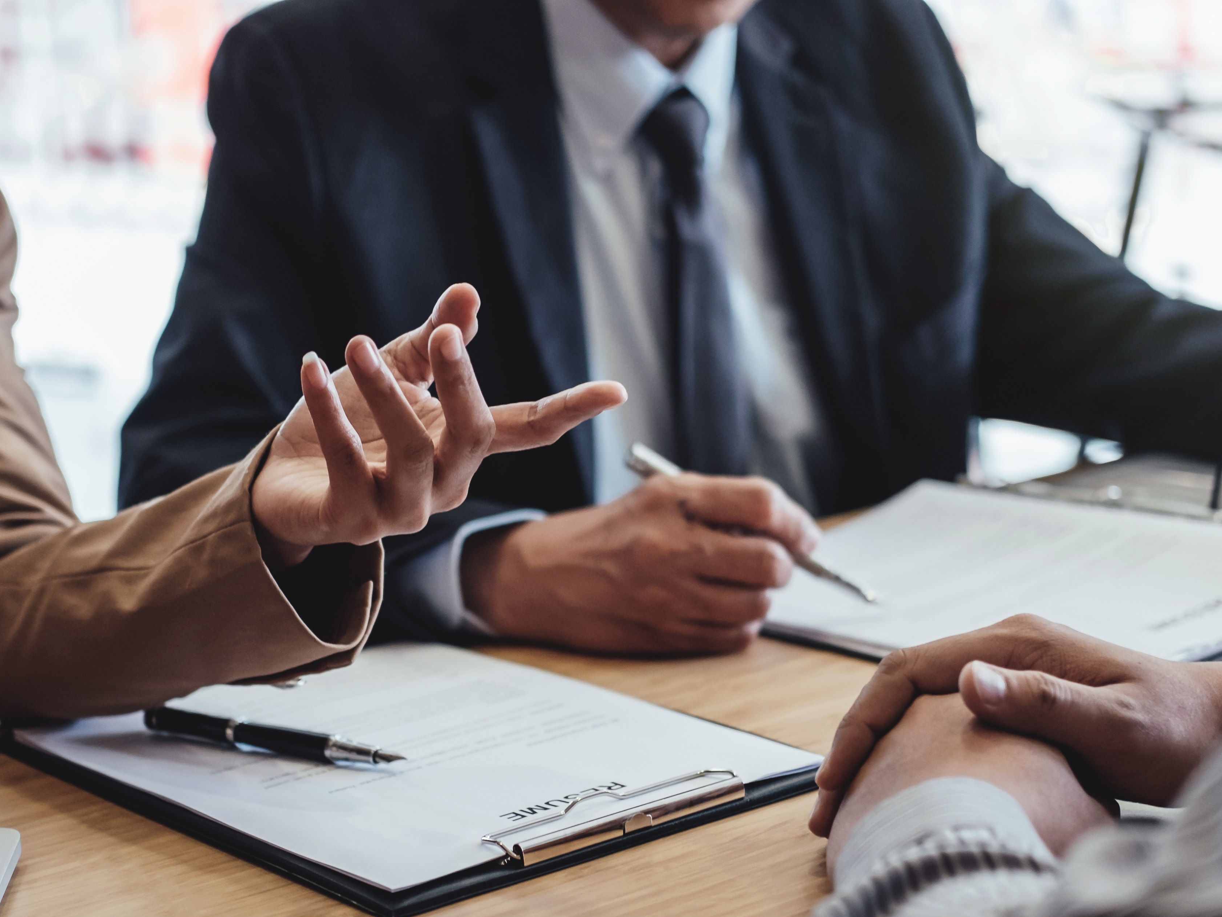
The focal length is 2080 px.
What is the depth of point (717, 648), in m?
1.067
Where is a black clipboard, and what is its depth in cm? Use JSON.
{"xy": [358, 889], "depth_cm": 77.9}
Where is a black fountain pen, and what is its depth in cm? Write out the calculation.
Location: (264, 737)
Opposite edges: (143, 715), (407, 759)
Apparent span = sqrt((407 - 143)^2 + (759 - 715)^2) = 268 px
True span ≈ 11.6 cm
Depth = focal length * true span / apparent span = 2080 * 11.6 / 268 = 90.0 cm
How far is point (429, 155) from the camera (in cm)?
132.8
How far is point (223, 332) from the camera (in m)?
1.227
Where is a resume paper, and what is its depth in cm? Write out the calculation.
Location: (442, 737)
Opposite edges: (28, 744), (806, 751)
Apparent span = sqrt((806 - 28)^2 + (751 - 744)^2) = 778 px
True span ≈ 33.4 cm
Depth = focal length * true span / apparent span = 2080 * 33.4 / 778 = 89.3 cm
